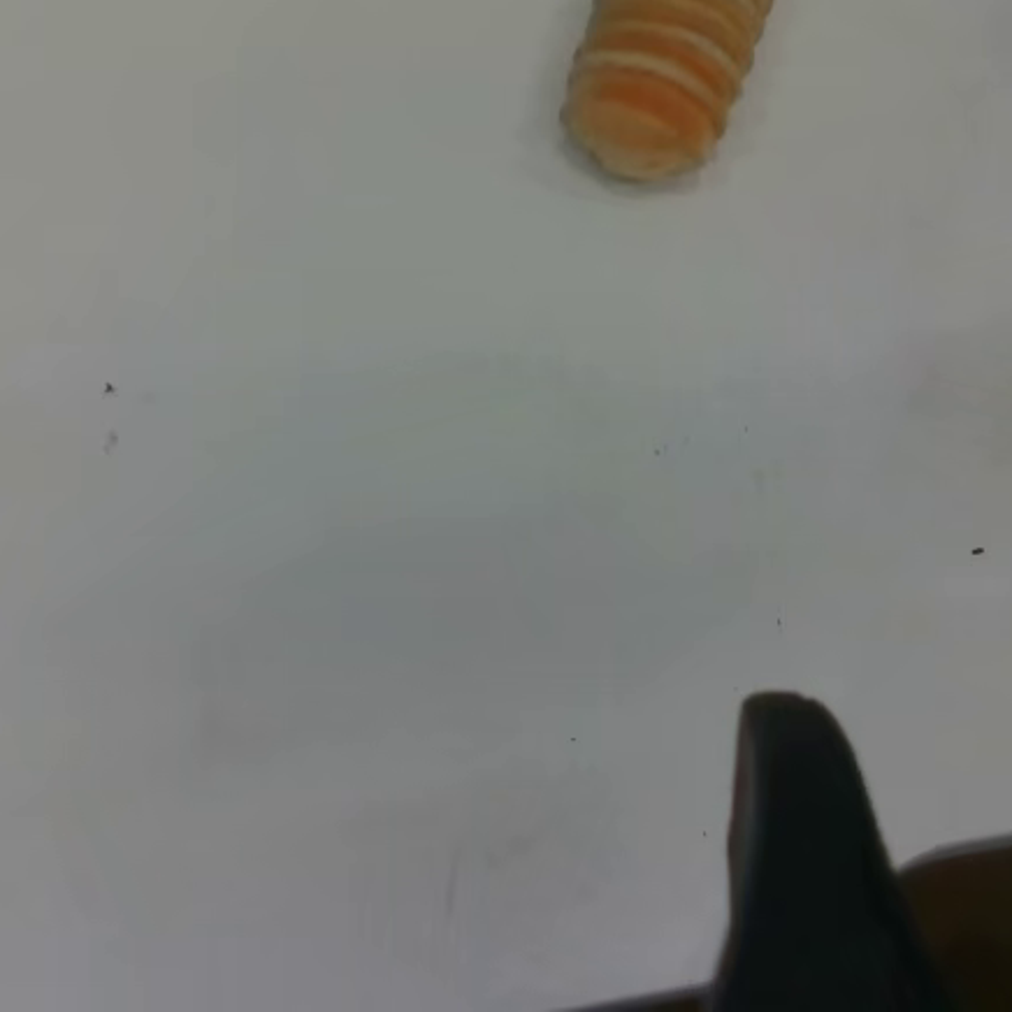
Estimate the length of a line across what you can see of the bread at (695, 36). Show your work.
True size ≈ 6.1 cm
Endpoints: (595, 3), (751, 55)
Size in pixels = sqrt((751 - 595)^2 + (55 - 3)^2) = 164 px
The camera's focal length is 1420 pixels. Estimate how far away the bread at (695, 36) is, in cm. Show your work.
Depth = focal length * true size / size in pixels = 1420 * 6.1 / 164 = 52.8 cm
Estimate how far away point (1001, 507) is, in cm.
47.0
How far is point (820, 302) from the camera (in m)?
0.510
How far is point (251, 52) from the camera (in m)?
0.574
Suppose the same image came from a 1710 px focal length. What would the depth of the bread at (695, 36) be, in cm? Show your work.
Depth = focal length * true size / size in pixels = 1710 * 6.1 / 164 = 63.6 cm
